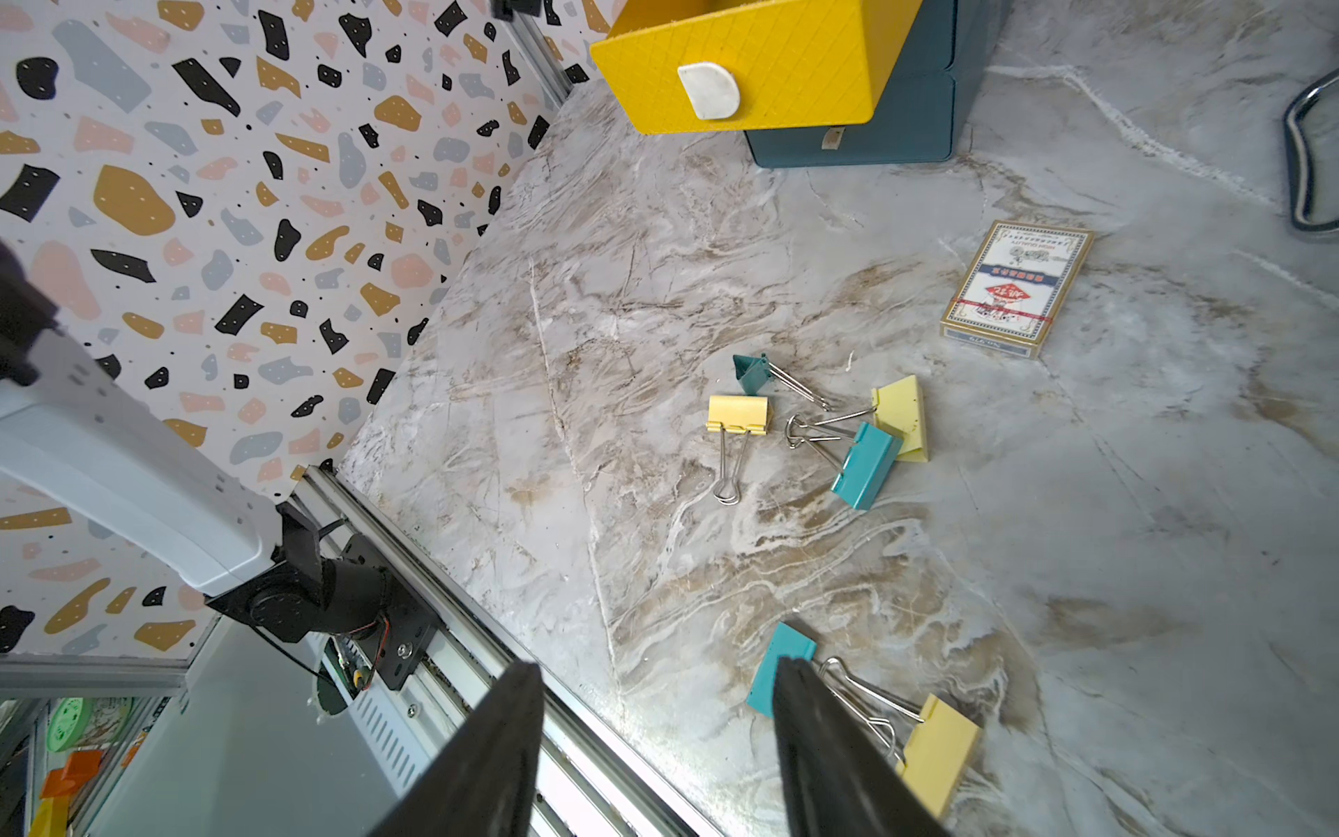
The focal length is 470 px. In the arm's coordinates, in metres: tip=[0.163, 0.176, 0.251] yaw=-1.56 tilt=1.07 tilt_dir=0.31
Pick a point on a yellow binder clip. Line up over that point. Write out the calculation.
Yellow binder clip: pixel (736, 413)
Spot straight below the gripper: (855, 703)
Gap right in the image ≈ -0.052 m
Gap up in the image ≈ 0.189 m
Image right, in the arm's axes = (cos(yaw), sin(yaw)) = (cos(-1.56), sin(-1.56)) = (0.011, -1.000)
Image up, in the arm's axes = (-sin(yaw), cos(yaw)) = (1.000, 0.011)
Move = gap right * image right + gap up * image up = -0.052 * (0.011, -1.000) + 0.189 * (1.000, 0.011) = (0.188, 0.054) m
New position = tip + move = (0.163, 0.176) + (0.188, 0.054) = (0.351, 0.230) m
Distance to move = sqrt(0.188^2 + 0.054^2) = 0.196 m
Lined up already (within 0.02 m)? 0.196 >= 0.02, so no
